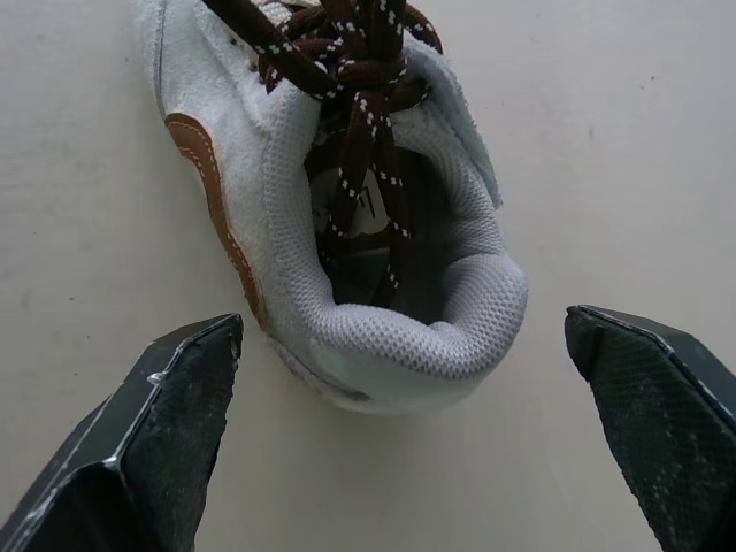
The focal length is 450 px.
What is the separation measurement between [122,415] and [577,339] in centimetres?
8.6

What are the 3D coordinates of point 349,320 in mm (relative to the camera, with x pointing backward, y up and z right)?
(-85, -8, -3)

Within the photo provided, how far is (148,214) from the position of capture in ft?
0.461

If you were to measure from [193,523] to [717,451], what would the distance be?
0.078 m

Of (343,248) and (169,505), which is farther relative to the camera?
(343,248)

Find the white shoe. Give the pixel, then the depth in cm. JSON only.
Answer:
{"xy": [289, 173], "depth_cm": 9.0}

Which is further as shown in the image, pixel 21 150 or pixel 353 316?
pixel 21 150

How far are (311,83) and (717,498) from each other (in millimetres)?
92

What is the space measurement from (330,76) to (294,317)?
0.156 feet

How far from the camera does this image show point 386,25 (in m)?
0.080

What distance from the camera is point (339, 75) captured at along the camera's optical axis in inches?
3.36

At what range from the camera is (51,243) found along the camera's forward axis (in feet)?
0.443

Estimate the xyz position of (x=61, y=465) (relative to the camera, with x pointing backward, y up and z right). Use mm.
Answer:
(-57, -24, -39)

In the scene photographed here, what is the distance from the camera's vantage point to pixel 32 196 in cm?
13.6

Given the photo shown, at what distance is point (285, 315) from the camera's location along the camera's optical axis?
0.096 metres

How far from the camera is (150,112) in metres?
0.144

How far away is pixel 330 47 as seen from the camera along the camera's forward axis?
91mm

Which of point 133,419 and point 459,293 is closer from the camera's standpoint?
point 133,419
